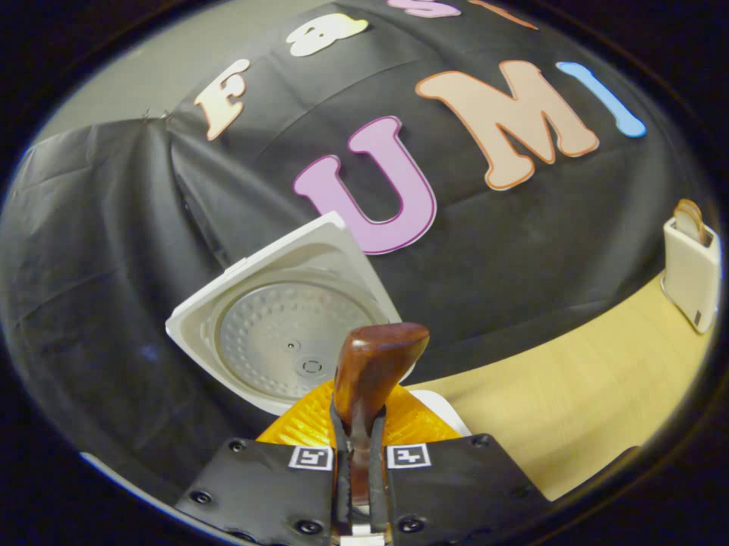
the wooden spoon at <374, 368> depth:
8.0 centimetres.
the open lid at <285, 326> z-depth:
21.4 centimetres.
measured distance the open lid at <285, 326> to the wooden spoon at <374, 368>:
15.6 centimetres.
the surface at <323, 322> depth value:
22.0 centimetres.
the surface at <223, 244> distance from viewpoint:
55.9 centimetres.
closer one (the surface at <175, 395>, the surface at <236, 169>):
The surface at <175, 395>.
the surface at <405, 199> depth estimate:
45.8 centimetres.
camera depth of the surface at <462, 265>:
48.7 centimetres.
